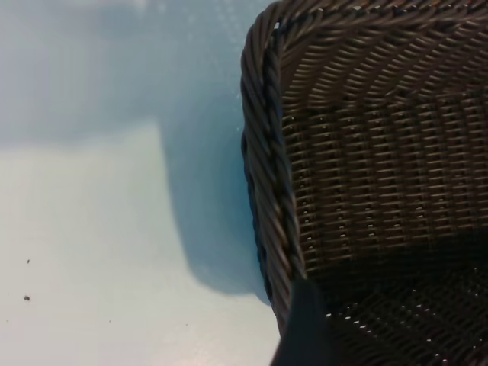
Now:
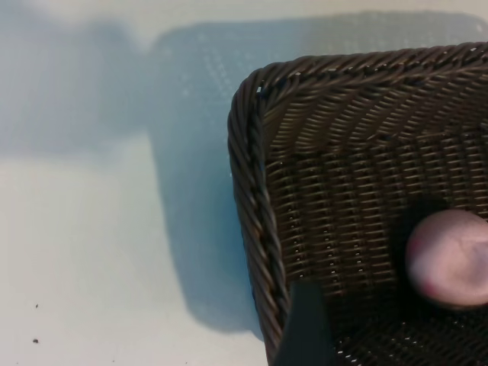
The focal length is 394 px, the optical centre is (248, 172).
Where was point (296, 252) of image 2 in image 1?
[305, 213]
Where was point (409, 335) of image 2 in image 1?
[420, 303]
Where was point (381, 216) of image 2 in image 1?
[396, 179]
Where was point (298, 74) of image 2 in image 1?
[321, 10]
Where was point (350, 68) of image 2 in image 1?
[377, 7]
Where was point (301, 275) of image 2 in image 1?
[309, 238]
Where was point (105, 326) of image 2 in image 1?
[103, 285]
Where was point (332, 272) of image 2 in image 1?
[342, 236]
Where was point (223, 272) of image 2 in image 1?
[228, 233]
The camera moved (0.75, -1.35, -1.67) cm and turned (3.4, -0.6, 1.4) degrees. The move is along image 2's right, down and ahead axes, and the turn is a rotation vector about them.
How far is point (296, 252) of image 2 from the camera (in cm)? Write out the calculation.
Same point in image 1: (305, 213)
Lens distortion: small
Corrected for the turn = (305, 213) rotated by (-3.4, 0.6, -1.4) degrees = (311, 235)
Parallax in y = 235 − 252 = -17 px
Pixels from centre = 235 − 172 = 63 px
Depth = (focal length × move down − pixels from centre × move ahead) ÷ parallax = (394 × (-1.35) − 63 × (-1.67)) ÷ (-17) = (-531.9 − (-105.21)) ÷ (-17) = -426.69 ÷ (-17) = 25.1 cm
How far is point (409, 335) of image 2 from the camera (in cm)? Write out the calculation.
Same point in image 1: (420, 303)
Lens distortion: small
Corrected for the turn = (420, 303) rotated by (-3.4, 0.6, -1.4) degrees = (432, 326)
Parallax in x = 432 − 409 = 23 px
Pixels from centre = 432 − 248 = 184 px
Depth = (focal length × move right − pixels from centre × move ahead) ÷ parallax = (394 × 0.75 − 184 × (-1.67)) ÷ 23 = (295.5 − (-307.28)) ÷ 23 = 602.78 ÷ 23 = 26.2 cm
